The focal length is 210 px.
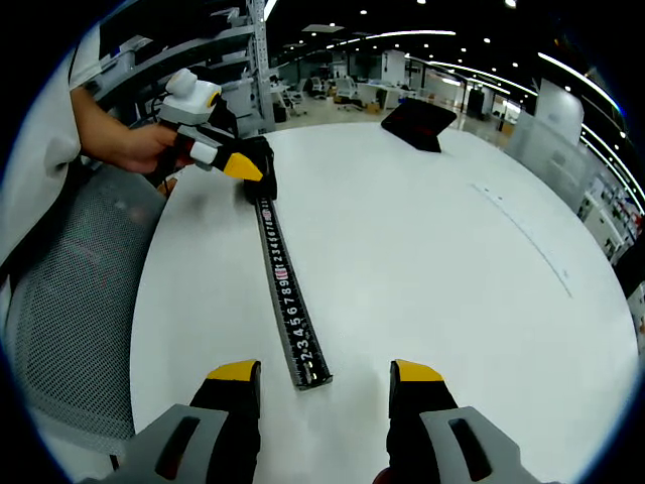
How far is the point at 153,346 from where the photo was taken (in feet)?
0.493

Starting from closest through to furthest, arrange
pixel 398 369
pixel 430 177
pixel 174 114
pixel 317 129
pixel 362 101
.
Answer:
pixel 398 369, pixel 174 114, pixel 430 177, pixel 317 129, pixel 362 101

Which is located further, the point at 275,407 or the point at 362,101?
the point at 362,101

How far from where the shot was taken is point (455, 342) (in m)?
0.155

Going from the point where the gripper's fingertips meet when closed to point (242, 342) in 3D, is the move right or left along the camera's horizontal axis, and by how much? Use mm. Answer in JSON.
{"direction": "left", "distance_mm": 75}

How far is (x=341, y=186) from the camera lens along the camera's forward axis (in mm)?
310

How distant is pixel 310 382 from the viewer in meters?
0.127

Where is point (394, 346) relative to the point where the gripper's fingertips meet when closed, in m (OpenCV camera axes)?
(0.053, 0.012, 0.034)

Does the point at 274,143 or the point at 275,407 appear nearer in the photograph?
the point at 275,407

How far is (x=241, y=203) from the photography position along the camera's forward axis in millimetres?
294

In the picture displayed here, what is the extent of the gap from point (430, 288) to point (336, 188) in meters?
0.198

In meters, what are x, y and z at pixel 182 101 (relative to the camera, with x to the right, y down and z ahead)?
(-0.173, -0.188, 0.162)

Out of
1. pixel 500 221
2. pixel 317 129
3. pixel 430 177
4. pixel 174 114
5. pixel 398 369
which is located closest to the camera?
pixel 398 369

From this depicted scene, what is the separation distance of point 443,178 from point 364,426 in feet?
1.292

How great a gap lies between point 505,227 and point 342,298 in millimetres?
297

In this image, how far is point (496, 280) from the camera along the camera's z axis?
0.193 metres

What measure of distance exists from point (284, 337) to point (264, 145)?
0.798ft

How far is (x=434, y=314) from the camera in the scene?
0.574 ft

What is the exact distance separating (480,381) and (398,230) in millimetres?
191

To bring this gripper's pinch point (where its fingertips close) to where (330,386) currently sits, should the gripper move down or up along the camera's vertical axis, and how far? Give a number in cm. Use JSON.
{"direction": "down", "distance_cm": 3.6}

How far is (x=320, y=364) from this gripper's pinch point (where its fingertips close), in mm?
19

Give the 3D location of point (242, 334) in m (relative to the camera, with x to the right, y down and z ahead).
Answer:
(-0.072, 0.067, 0.168)

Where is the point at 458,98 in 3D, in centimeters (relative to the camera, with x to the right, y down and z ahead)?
(344.0, -411.7, 357.4)

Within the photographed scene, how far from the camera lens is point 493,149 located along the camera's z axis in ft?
1.750

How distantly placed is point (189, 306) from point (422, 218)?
11.71 inches

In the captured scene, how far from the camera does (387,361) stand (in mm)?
151

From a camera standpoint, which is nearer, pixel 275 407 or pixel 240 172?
pixel 275 407
